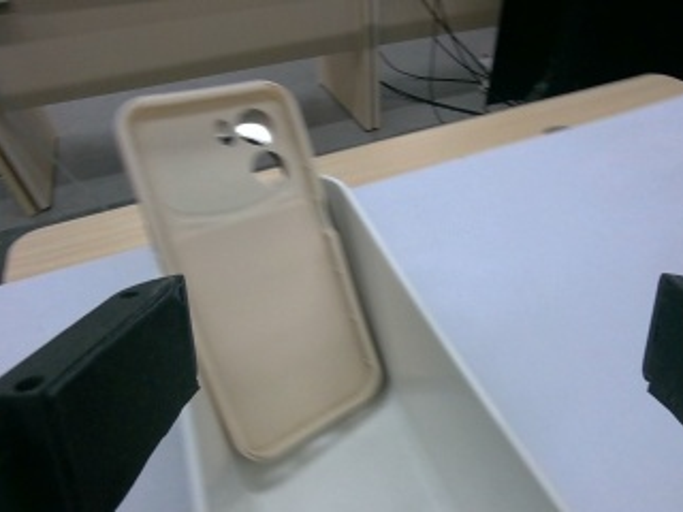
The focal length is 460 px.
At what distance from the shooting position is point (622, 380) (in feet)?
0.820

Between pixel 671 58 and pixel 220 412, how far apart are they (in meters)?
1.368

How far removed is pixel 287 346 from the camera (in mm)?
237

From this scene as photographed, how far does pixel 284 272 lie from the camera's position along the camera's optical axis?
0.240 meters

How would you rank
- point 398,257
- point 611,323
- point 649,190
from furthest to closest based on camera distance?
point 649,190 > point 398,257 > point 611,323

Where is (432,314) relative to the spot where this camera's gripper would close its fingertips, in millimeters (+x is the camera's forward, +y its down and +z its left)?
(185, 31, -40)

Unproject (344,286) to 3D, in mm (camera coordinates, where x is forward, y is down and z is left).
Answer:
(250, 17, -2)

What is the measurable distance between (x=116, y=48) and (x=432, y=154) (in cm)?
130.0

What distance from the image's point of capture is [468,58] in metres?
2.075

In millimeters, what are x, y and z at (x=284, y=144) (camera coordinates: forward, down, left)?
(245, -58, 29)

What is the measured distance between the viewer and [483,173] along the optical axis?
1.366ft

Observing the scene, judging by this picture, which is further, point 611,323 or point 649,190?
point 649,190

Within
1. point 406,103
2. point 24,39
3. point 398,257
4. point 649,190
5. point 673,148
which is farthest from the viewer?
point 406,103

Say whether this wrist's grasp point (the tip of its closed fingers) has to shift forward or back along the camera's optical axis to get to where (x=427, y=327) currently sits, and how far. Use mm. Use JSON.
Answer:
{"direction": "forward", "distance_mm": 72}

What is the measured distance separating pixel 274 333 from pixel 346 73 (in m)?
1.817

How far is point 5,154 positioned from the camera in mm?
1465

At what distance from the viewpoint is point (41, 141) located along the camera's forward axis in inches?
69.77

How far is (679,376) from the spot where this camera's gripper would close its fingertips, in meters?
0.056

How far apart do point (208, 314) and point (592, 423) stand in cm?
20.5

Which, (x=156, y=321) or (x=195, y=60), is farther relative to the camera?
(x=195, y=60)

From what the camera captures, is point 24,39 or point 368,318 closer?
point 368,318

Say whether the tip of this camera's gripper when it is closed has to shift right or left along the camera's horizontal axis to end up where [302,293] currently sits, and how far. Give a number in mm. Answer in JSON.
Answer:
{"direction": "left", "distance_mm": 39}

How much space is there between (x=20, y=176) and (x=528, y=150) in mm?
1600

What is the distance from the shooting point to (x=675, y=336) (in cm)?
7.6

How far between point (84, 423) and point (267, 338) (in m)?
0.173

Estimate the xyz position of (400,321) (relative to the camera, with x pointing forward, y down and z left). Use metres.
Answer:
(0.211, 0.030, -0.027)

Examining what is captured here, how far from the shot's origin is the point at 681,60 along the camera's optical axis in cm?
107.0
